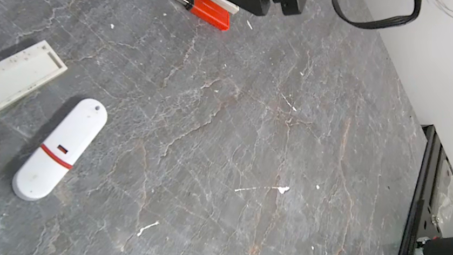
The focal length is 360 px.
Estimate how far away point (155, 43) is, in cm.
26.0
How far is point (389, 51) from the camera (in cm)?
69.7
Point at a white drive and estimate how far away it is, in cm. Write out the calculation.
Pixel: (67, 141)
Edges: (19, 197), (101, 104)
Apparent size = √((101 − 19)² + (197 − 104)²) = 124 px
True size ≈ 6.1 cm
Distance = focal length × true size ÷ apparent size = 360 × 6.1 ÷ 124 = 17.7 cm
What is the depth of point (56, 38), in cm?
20.7
